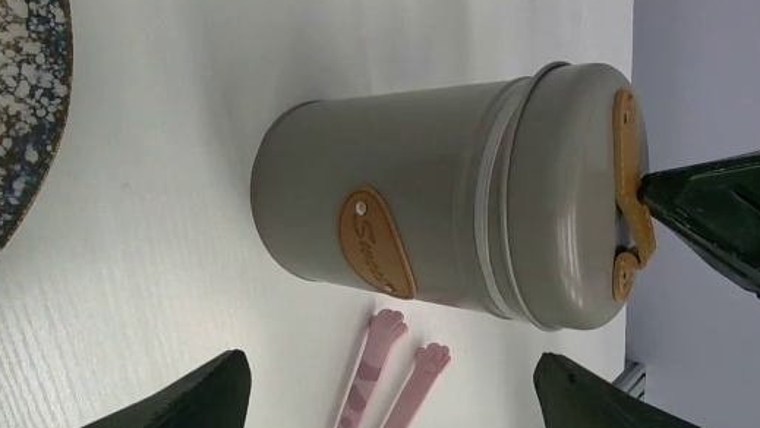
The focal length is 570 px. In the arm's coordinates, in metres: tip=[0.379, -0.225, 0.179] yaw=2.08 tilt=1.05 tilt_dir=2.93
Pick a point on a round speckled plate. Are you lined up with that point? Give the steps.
Round speckled plate: at (2, 30)
Where the gripper would land if lowered straight down: (118, 293)
Error right in the image ≈ -0.040 m
Error up in the image ≈ 0.100 m
Image right, in the arm's axes = (cos(yaw), sin(yaw)) = (cos(2.08), sin(2.08)) = (-0.487, 0.873)
Image up, in the arm's axes = (-sin(yaw), cos(yaw)) = (-0.873, -0.487)
Move = error right × image right + error up × image up = -0.040 × (-0.487, 0.873) + 0.100 × (-0.873, -0.487) = (-0.068, -0.084) m
New position = tip + move = (0.379, -0.225) + (-0.068, -0.084) = (0.311, -0.309) m
Length of the move = √((-0.068)² + (-0.084)²) = 0.108 m
Lined up (within 0.02 m)? 0.108 ≥ 0.02, so no
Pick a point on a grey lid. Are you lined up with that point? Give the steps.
Grey lid: at (563, 213)
Where the gripper would land if lowered straight down: (118, 293)
Error right in the image ≈ 0.081 m
Error up in the image ≈ 0.038 m
Image right, in the arm's axes = (cos(yaw), sin(yaw)) = (cos(2.08), sin(2.08)) = (-0.487, 0.873)
Image up, in the arm's axes = (-sin(yaw), cos(yaw)) = (-0.873, -0.487)
Move = error right × image right + error up × image up = 0.081 × (-0.487, 0.873) + 0.038 × (-0.873, -0.487) = (-0.073, 0.052) m
New position = tip + move = (0.379, -0.225) + (-0.073, 0.052) = (0.306, -0.173) m
Length of the move = √((-0.073)² + 0.052²) = 0.090 m
Lined up (within 0.02 m)? 0.090 ≥ 0.02, so no
